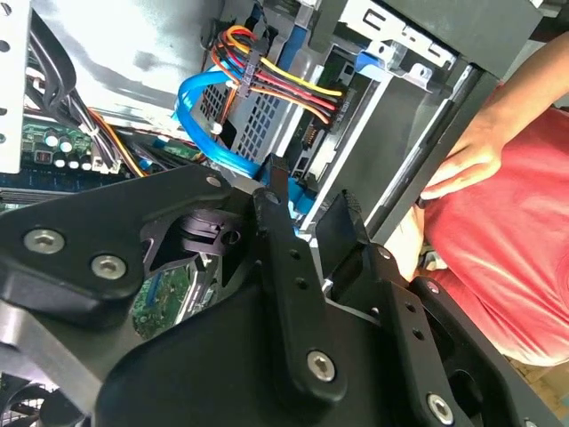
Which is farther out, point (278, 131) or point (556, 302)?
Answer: Point (556, 302).
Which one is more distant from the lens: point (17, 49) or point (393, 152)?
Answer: Point (393, 152).
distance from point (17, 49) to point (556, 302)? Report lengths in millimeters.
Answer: 762 mm.
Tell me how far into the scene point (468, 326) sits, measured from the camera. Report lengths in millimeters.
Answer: 105 mm.
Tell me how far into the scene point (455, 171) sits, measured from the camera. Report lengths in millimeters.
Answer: 457 mm.
